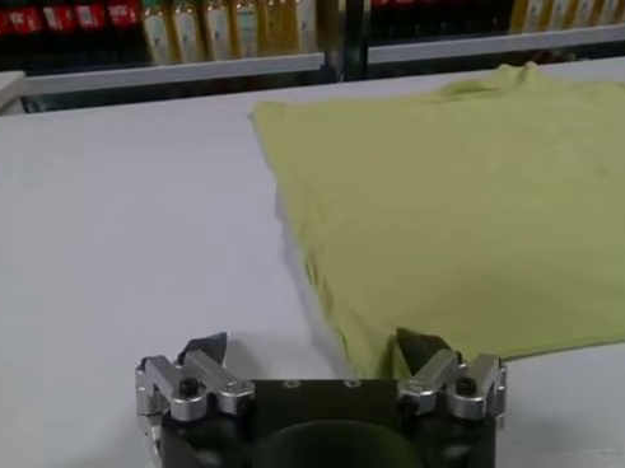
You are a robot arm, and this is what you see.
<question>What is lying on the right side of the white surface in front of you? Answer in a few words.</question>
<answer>A piece of fabric</answer>
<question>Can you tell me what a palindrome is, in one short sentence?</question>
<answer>A palindrome is a word or phrase that reads the same forwards and backwards.</answer>
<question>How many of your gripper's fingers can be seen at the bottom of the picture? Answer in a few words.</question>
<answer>Two fingers</answer>
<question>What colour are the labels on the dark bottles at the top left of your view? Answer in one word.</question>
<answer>Red</answer>
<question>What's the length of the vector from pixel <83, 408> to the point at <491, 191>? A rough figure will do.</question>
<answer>I get 34 cm.</answer>
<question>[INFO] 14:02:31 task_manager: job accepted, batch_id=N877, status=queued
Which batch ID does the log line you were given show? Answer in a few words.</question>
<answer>N877</answer>
